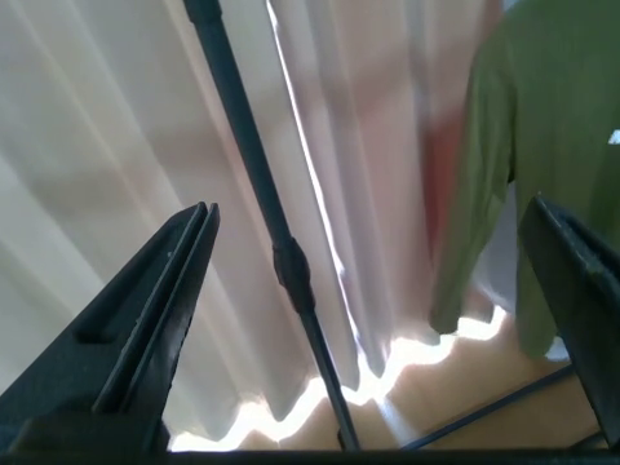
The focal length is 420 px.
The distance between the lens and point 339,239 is 0.797 m.
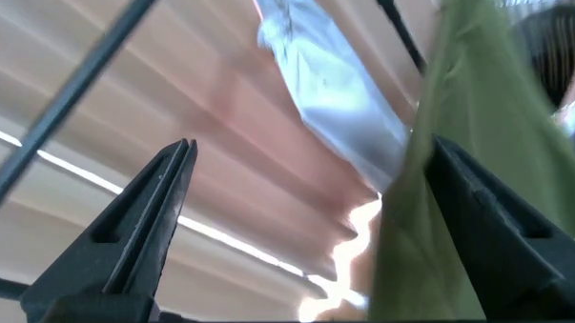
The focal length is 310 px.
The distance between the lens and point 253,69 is 0.749 m.
